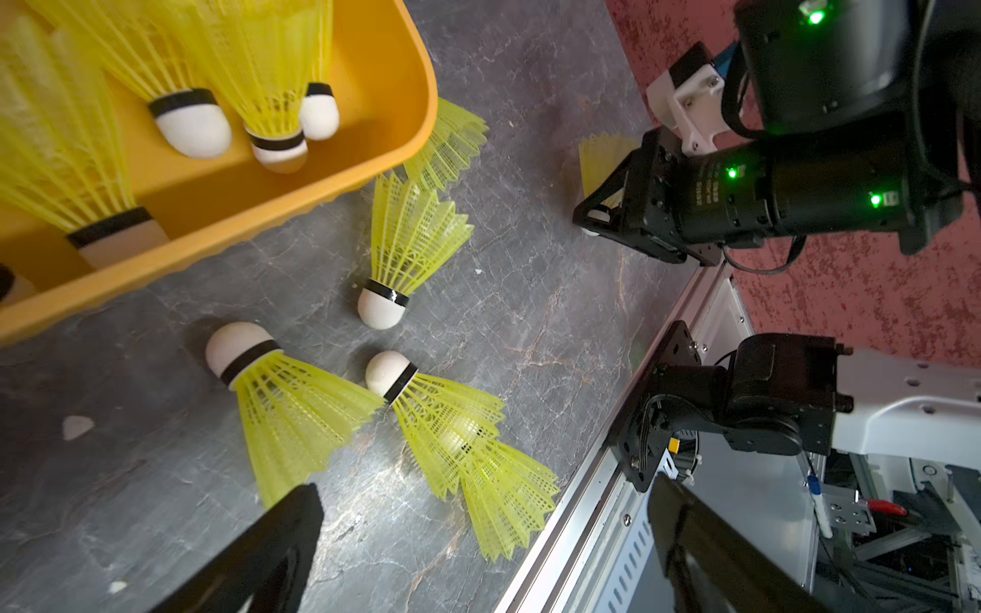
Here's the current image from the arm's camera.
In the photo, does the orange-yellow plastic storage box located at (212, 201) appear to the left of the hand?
Yes.
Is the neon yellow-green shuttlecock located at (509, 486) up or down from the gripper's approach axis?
Down.
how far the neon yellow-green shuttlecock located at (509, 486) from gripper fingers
About 127 mm.
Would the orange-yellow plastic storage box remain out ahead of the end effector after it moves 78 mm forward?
Yes.
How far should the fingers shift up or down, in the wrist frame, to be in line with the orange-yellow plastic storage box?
Up: 53 mm.
